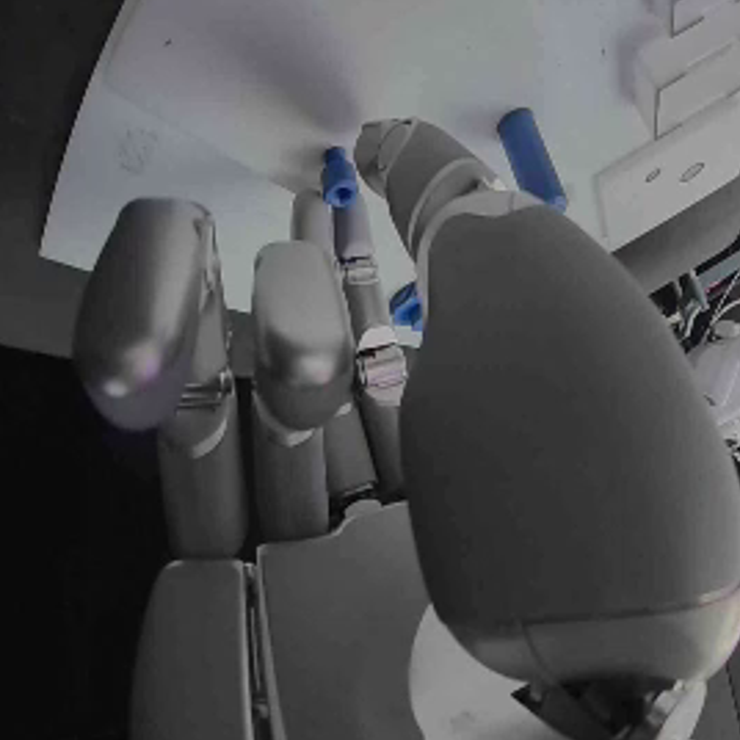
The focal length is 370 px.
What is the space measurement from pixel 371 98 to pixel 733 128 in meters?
0.266

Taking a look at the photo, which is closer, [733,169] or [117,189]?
[117,189]

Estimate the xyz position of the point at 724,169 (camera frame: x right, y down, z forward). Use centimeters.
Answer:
(30.9, -12.9, 20.5)

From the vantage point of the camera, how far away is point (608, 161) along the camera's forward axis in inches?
7.00

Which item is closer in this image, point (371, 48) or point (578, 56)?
point (371, 48)

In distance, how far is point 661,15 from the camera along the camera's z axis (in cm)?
8.4

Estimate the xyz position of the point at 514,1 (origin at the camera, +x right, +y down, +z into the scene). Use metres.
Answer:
(0.039, -0.084, 0.078)

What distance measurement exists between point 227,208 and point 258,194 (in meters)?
0.015

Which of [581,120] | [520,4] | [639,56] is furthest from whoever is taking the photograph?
[581,120]

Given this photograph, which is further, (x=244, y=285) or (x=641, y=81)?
(x=244, y=285)

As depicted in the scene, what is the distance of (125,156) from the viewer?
0.113 m

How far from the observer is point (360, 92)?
10.1 cm

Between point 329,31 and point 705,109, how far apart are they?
0.737 ft

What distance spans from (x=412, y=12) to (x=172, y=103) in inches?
2.78

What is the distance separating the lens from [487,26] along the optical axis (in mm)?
86

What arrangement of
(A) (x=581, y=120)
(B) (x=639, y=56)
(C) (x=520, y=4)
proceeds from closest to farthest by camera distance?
1. (C) (x=520, y=4)
2. (B) (x=639, y=56)
3. (A) (x=581, y=120)

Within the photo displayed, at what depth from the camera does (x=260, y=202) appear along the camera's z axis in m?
0.152

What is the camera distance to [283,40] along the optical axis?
8.0 centimetres

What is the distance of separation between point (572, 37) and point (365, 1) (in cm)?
8.7

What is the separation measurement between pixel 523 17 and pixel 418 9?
3.5 cm

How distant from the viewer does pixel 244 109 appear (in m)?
0.096

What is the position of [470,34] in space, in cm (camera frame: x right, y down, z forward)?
(2.7, -7.9, 8.8)

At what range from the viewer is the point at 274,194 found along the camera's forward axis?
14.9 cm
